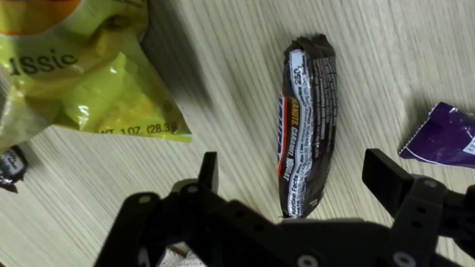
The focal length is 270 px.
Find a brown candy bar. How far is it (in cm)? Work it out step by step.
Position in the image: (308, 130)
Edges: (278, 125), (336, 126)
Size in the image = sqrt((336 - 278)^2 + (126 - 125)^2) = 58 px
True size ≈ 3.6 cm
Distance from the camera = focal length * true size / size in the image = 270 * 3.6 / 58 = 16.8 cm
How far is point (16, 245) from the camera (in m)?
0.272
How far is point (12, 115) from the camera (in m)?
0.116
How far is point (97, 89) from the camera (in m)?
0.132
